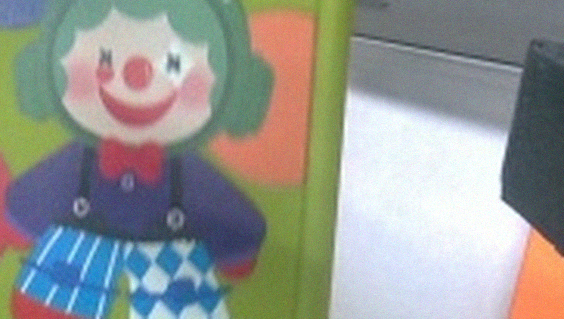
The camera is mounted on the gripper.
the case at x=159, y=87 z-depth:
10.0 centimetres
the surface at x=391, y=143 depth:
24.1 centimetres
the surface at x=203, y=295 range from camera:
10.2 centimetres
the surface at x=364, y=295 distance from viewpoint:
20.8 centimetres
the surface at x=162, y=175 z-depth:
10.1 centimetres
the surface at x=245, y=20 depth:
9.8 centimetres
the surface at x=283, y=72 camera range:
9.8 centimetres
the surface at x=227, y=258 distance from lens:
10.1 centimetres
